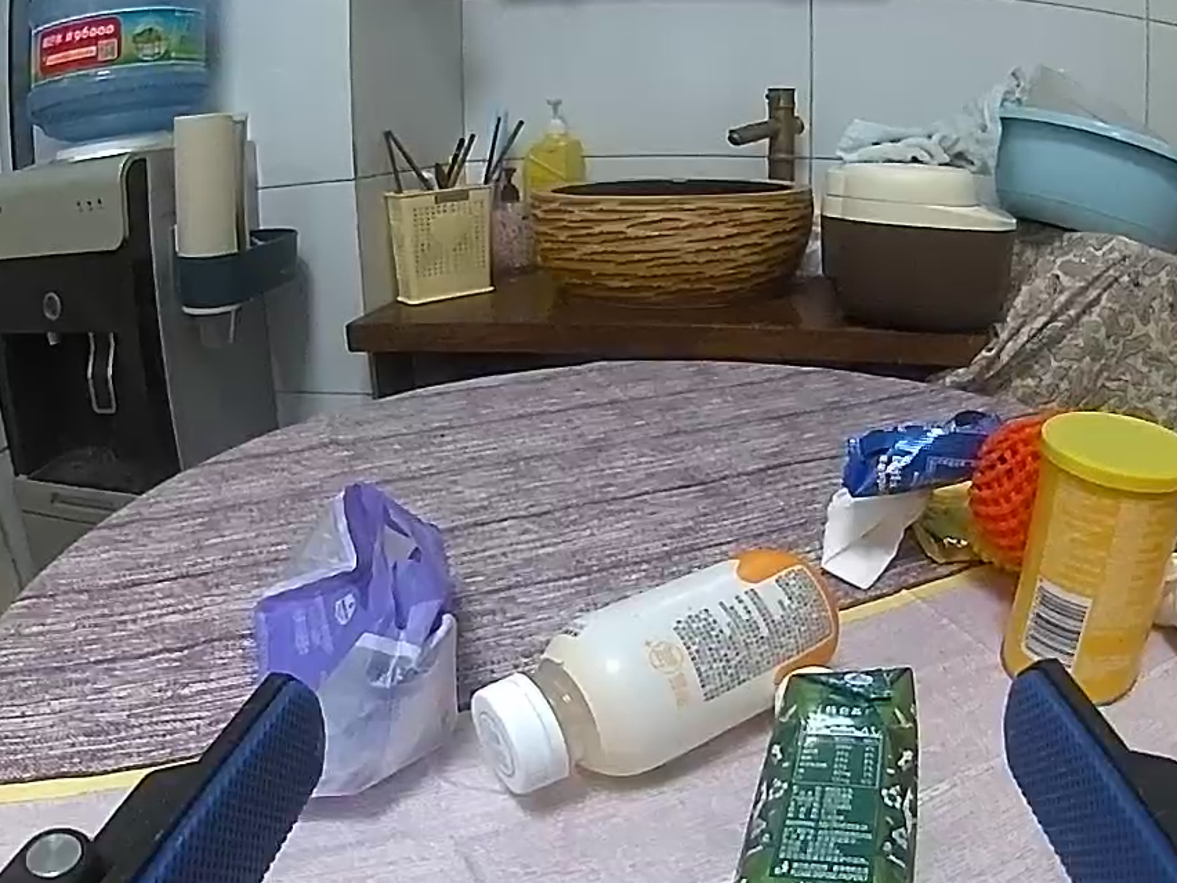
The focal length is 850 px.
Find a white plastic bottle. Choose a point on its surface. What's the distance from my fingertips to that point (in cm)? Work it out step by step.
Where the fingertips would meet: at (663, 654), depth ≈ 13.1 cm
White plastic bottle: at (662, 675), depth ≈ 27.5 cm
Ahead = object depth - fingertip depth = 27.5 - 13.1 = 14.4 cm
Right of the fingertips ≈ -0.1 cm
Down from the fingertips ≈ 4.6 cm
Total distance = √(ahead² + right² + down²) = √(14.4² + (-0.1)² + 4.6²) = 15.1 cm
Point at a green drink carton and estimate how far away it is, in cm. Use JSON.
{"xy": [826, 846], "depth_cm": 20.1}
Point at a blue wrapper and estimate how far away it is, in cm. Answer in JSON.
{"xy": [912, 458], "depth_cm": 39.4}
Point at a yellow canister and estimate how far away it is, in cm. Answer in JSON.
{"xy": [1098, 554], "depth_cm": 29.7}
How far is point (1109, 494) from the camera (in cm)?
28.9
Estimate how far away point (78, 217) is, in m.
0.778
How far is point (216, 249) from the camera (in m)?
0.859
